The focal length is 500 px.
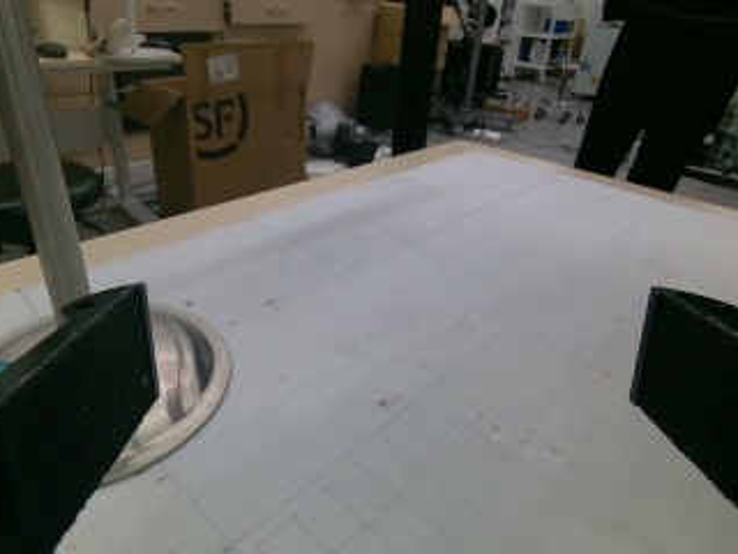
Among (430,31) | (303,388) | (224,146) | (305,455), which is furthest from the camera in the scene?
(224,146)

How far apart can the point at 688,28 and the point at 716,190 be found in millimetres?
2154

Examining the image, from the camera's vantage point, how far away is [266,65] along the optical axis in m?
1.70

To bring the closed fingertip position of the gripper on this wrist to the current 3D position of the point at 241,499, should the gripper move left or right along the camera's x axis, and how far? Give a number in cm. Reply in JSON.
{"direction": "left", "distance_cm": 5.9}

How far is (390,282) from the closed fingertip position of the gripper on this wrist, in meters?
0.28

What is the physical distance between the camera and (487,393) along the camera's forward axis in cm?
29.0

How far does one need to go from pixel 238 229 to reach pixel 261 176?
57.46 inches

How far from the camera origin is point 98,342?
0.07 metres

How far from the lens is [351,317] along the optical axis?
34.6 centimetres

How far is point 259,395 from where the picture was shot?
0.880 ft

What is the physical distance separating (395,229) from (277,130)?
1.48m

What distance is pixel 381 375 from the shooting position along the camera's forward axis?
29.4 cm

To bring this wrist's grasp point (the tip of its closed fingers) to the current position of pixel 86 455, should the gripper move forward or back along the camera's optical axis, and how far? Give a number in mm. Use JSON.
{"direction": "back", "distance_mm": 44}

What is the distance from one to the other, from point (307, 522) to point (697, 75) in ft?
4.30

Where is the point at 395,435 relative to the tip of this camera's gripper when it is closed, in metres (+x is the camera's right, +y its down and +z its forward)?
(0.009, 0.073, 0.140)

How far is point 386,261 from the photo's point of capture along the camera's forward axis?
426 mm

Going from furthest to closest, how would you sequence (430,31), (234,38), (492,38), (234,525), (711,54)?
(492,38)
(234,38)
(430,31)
(711,54)
(234,525)

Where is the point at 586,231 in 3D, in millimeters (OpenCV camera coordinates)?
(225, -47, 529)

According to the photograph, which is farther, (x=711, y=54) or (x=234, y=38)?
(x=234, y=38)

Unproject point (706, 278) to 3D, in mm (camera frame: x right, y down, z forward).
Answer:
(298, 1, 456)

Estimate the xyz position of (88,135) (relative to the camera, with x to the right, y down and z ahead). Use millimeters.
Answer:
(-1033, -523, 1775)

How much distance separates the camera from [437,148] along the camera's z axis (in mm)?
803

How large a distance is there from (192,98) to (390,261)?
1.36m

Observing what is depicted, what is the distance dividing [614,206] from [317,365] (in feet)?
1.57

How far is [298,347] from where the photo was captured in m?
0.31

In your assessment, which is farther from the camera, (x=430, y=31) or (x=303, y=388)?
(x=430, y=31)

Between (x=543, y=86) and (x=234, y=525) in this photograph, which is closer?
(x=234, y=525)
